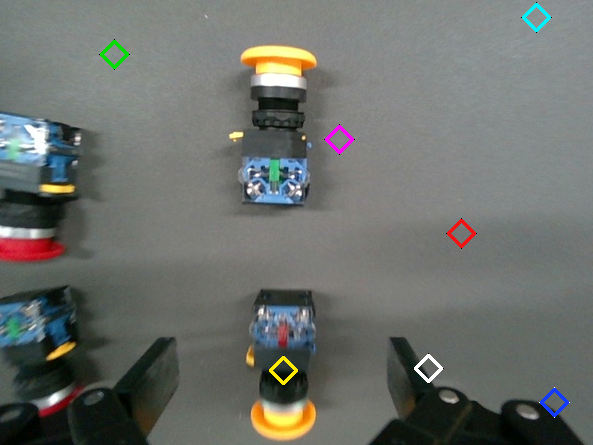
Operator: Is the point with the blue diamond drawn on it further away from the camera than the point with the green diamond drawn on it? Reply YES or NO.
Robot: YES
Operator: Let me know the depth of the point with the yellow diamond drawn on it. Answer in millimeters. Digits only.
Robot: 205
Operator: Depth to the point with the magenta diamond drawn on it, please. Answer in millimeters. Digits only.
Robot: 208
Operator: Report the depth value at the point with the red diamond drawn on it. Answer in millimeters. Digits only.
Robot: 215
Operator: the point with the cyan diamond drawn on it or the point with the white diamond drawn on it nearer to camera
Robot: point with the cyan diamond drawn on it
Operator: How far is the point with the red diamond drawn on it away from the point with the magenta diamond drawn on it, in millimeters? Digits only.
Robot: 93
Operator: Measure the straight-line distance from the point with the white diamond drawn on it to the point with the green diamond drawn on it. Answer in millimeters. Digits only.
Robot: 269
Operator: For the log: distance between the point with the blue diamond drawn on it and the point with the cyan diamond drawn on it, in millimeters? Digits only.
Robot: 237
